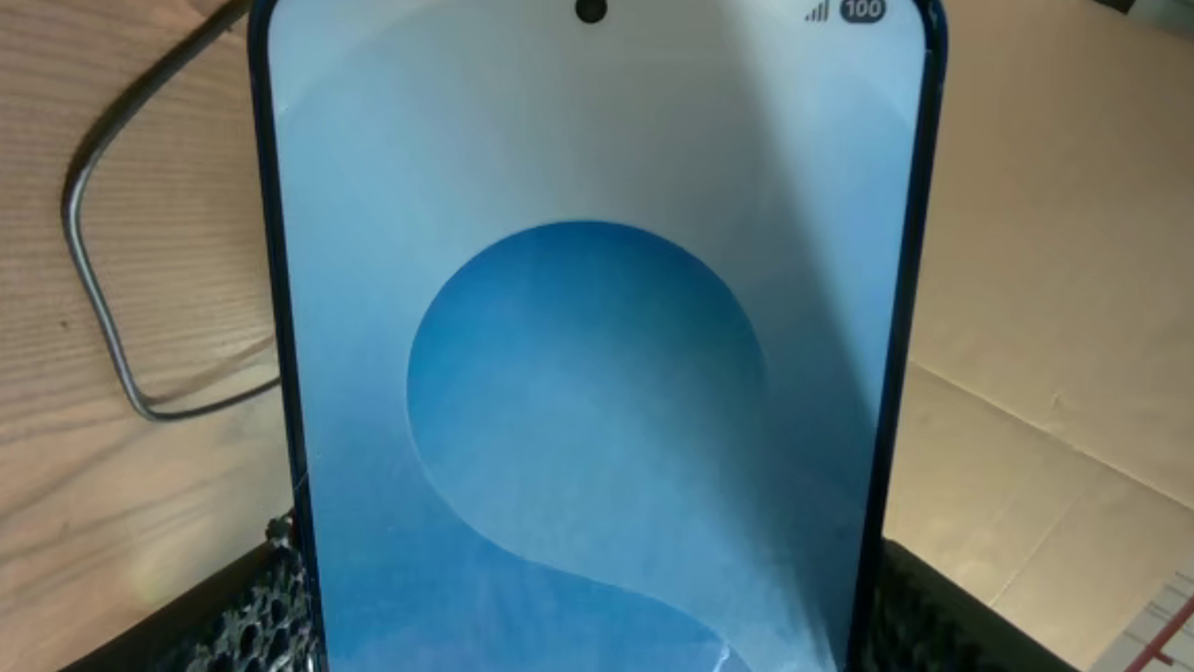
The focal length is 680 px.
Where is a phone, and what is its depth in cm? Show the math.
Pixel: (598, 152)
Edge pixels: (278, 336), (906, 336)
Apparent span = 906 - 278 = 628 px
Actual span ≈ 7.6 cm
Distance from the camera = focal length · actual span / apparent span = 680 · 7.6 / 628 = 8.2 cm
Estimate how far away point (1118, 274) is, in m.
0.684
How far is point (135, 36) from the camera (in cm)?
22.1
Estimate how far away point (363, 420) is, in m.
0.085
